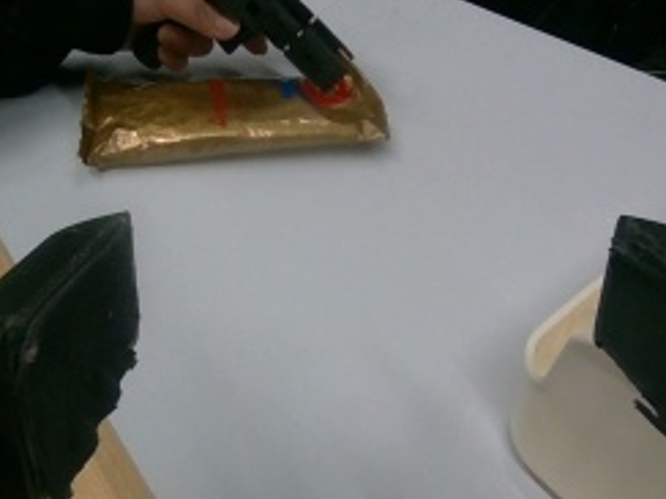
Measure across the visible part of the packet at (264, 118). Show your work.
Real size ≈ 19.1 cm
Edges: (82, 120), (383, 117)
Size in the image = sqrt((383 - 82)^2 + (120 - 117)^2) = 301 px
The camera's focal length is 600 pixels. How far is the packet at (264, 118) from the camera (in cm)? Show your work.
Distance = focal length * real size / size in the image = 600 * 19.1 / 301 = 38.1 cm
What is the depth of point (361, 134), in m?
0.378
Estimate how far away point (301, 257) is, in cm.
31.5
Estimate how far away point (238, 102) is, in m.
0.384
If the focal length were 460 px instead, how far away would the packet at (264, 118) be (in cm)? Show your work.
Distance = focal length * real size / size in the image = 460 * 19.1 / 301 = 29.2 cm
